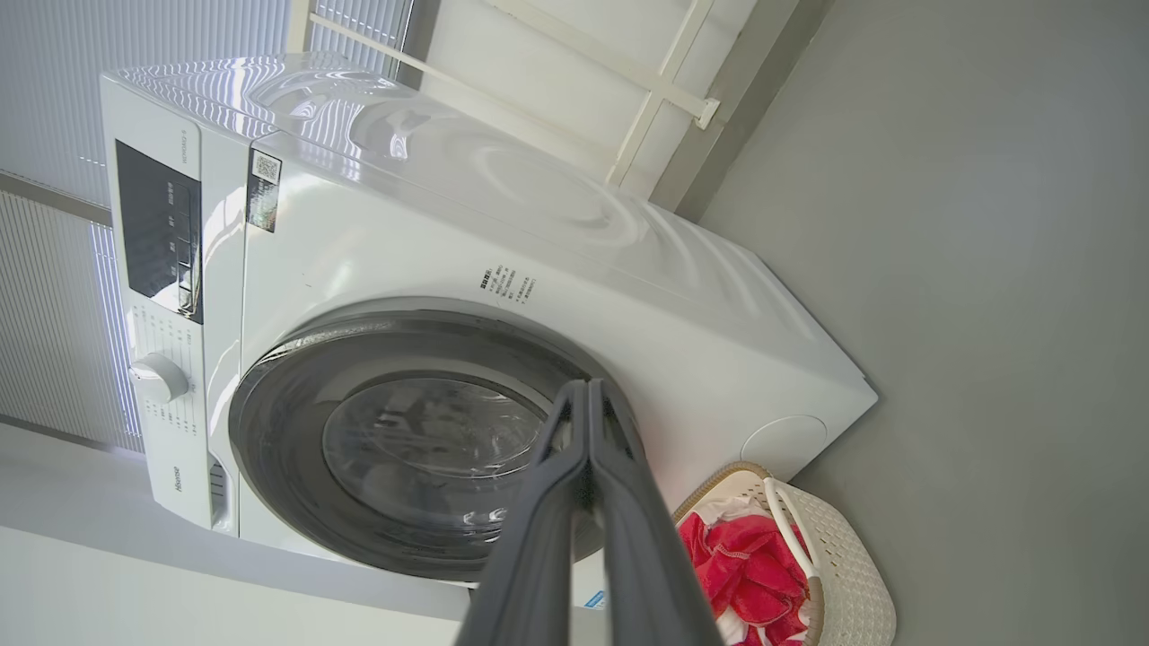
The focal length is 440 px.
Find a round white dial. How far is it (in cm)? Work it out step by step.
Position in the image: (157, 375)
Edges: (146, 356), (170, 400)
Apparent size = √((170 − 146)² + (400 − 356)²) = 50 px
True size ≈ 5.3 cm
Depth = focal length × true size ÷ apparent size = 440 × 5.3 ÷ 50 = 46.6 cm
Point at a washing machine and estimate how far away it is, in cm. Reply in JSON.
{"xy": [384, 272], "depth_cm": 40.2}
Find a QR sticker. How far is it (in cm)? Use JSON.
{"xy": [265, 164], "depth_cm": 34.8}
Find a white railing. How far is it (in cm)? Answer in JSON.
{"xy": [652, 79], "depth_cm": 111.5}
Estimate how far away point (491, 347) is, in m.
0.401
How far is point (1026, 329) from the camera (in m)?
0.423
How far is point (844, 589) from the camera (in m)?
0.395
